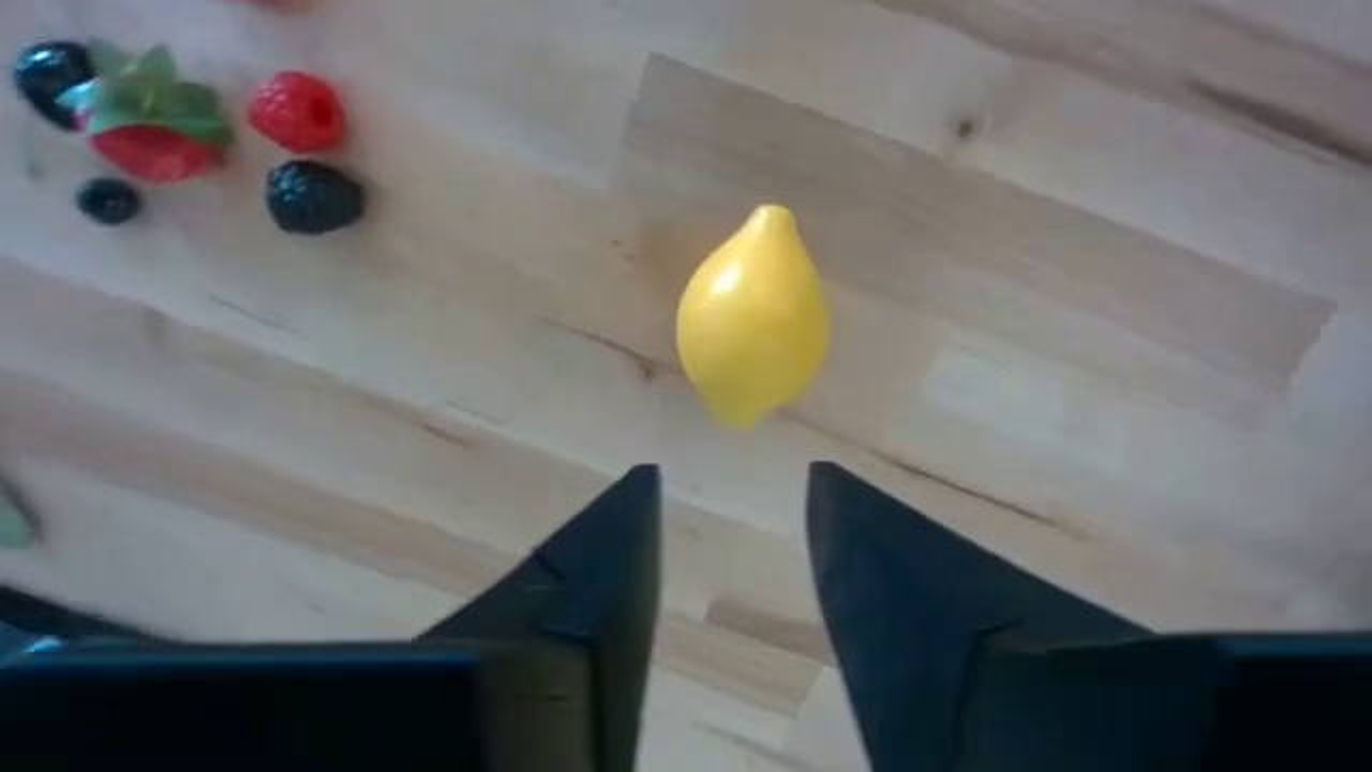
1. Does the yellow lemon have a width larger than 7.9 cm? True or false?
False.
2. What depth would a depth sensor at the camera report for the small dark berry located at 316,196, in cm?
20.8 cm.
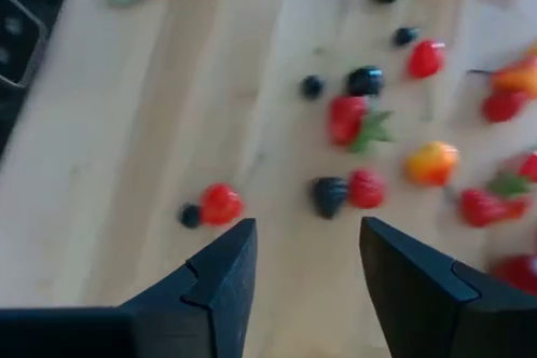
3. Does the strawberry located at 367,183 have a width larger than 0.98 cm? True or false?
True.
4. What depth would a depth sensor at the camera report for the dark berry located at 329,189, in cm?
21.6 cm.
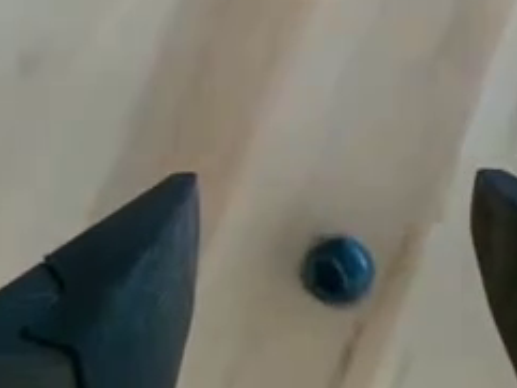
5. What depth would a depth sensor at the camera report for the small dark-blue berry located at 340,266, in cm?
15.0 cm.
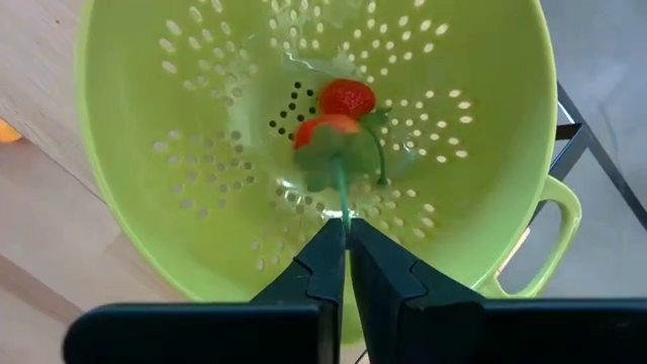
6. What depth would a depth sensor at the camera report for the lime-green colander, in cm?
12.8 cm.
